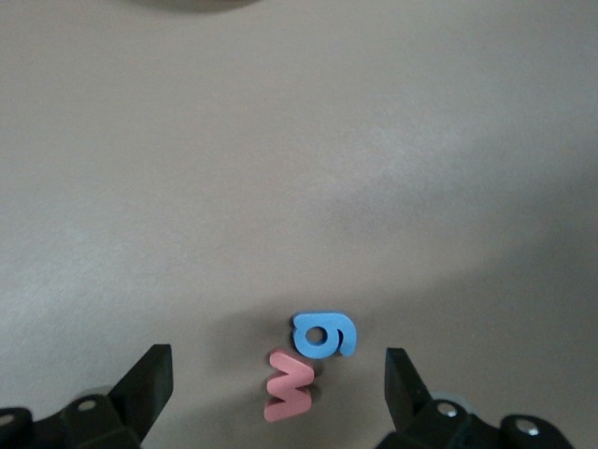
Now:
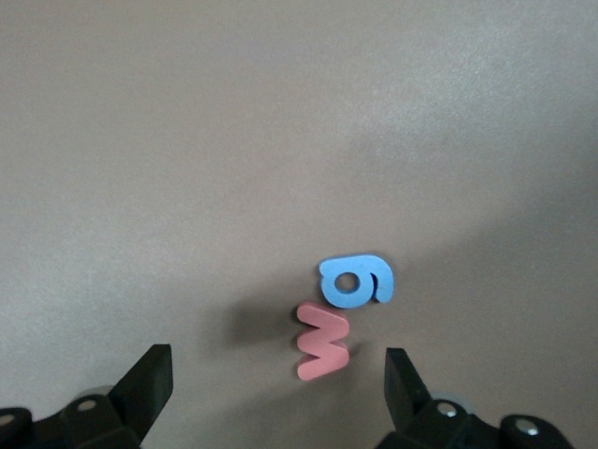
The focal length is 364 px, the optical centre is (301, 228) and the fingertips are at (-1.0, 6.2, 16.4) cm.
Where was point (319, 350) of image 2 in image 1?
[285, 394]
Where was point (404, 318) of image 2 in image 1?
[362, 372]
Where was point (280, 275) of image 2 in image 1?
[258, 322]
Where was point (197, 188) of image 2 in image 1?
[193, 238]
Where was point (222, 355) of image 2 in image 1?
[199, 389]
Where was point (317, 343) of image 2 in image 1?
[284, 388]
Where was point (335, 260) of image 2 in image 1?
[308, 315]
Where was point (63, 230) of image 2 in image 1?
[62, 262]
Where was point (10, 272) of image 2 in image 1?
[5, 294]
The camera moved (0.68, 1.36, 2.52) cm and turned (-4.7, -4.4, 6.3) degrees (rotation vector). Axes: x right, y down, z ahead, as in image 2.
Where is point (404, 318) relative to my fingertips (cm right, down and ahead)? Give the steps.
In image 1: (362, 372)
Lens distortion: small
Corrected for the turn = (362, 372) rotated by (4.7, 4.4, -6.3) degrees = (403, 332)
Shift in y = 332 - 318 = 14 px
Pixels from centre = 332 - 228 = 104 px
Depth = (focal length × move down - pixels from centre × move ahead) / shift = (364 × 1.36 - 104 × 2.52) / 14 = (495.04 - 262.08) / 14 = 232.96 / 14 = 16.6 cm
Right of the camera = (x - centre x) × depth / focal length = (404 - 301) × 16.6 / 364 = 4.7 cm
Down from the camera = (y - centre y) × depth / focal length = (318 - 228) × 16.6 / 364 = 4.1 cm
Offset = (right, down, depth) - fingertips = (4.7, 4.1, 16.6) - (-1.0, 6.2, 16.4) = (5.7, -2.1, 0.2) cm
Between the fingers? no
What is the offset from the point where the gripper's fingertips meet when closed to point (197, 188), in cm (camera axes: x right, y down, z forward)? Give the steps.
In image 1: (193, 238)
Lens distortion: small
Corrected for the turn = (193, 238) rotated by (4.7, 4.4, -6.3) degrees = (223, 218)
Shift in y = 218 - 188 = 30 px
Pixels from centre = 218 - 228 = -10 px
Depth = (focal length × move down - pixels from centre × move ahead) / shift = (364 × 1.36 - (-10) × 2.52) / 30 = (495.04 - (-25.2)) / 30 = 520.24 / 30 = 17.3 cm
Right of the camera = (x - centre x) × depth / focal length = (197 - 301) × 17.3 / 364 = -4.9 cm
Down from the camera = (y - centre y) × depth / focal length = (188 - 228) × 17.3 / 364 = -1.9 cm
Offset = (right, down, depth) - fingertips = (-4.9, -1.9, 17.3) - (-1.0, 6.2, 16.4) = (-3.9, -8.1, 0.9) cm
Between the fingers? no
